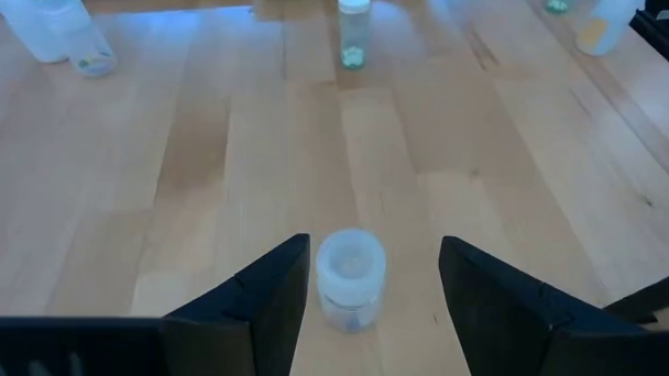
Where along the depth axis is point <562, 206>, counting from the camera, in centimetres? about 24 centimetres
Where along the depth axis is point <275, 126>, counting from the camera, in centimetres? about 29 centimetres
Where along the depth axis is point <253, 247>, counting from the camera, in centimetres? about 23 centimetres
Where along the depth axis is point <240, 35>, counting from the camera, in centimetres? about 37 centimetres
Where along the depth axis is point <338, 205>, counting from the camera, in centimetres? about 25 centimetres
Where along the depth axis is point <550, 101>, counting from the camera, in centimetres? about 31 centimetres
